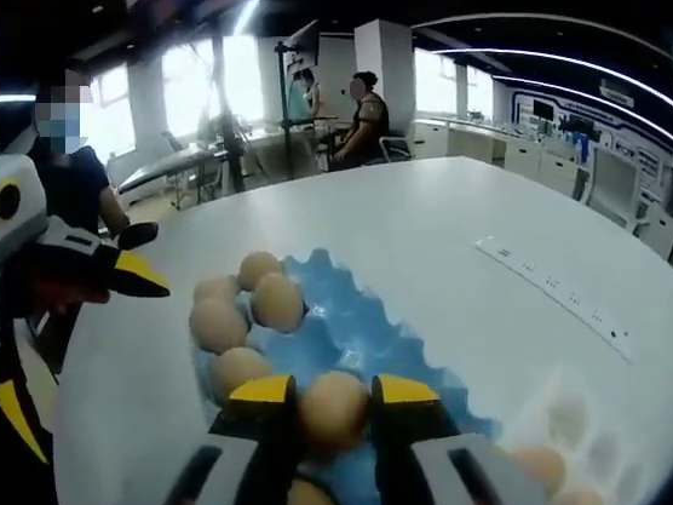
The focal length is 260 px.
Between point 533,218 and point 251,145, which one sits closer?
point 533,218

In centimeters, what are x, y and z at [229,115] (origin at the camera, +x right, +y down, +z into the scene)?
(-31.9, -41.2, 63.7)

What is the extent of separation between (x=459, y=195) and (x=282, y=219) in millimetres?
373

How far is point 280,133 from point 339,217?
168.5 centimetres

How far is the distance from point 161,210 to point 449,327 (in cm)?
350.4

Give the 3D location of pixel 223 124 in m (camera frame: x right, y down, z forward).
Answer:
(-0.336, -0.386, 0.639)

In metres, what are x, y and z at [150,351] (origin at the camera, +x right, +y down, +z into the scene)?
(-0.184, 0.098, 0.190)

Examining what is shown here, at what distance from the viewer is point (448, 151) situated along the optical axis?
2.74 metres

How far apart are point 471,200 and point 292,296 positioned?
0.45 m

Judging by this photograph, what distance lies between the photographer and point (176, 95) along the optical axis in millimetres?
2915

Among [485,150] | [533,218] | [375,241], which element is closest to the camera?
[375,241]

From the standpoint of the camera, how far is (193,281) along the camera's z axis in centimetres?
28.6

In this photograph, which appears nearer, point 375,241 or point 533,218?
point 375,241

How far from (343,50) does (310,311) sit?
5.28m

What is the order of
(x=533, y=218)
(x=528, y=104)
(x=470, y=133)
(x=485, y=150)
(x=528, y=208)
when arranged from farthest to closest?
(x=528, y=104) > (x=485, y=150) > (x=470, y=133) > (x=528, y=208) > (x=533, y=218)

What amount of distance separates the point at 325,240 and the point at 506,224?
0.32 meters

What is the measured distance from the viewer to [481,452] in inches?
1.77

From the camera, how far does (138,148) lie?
2.98 m

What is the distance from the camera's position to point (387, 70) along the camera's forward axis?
334.1cm

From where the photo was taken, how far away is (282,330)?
179mm

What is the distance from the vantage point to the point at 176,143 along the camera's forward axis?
170.0 centimetres

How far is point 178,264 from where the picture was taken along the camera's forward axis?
1.060 ft

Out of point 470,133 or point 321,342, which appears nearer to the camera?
point 321,342
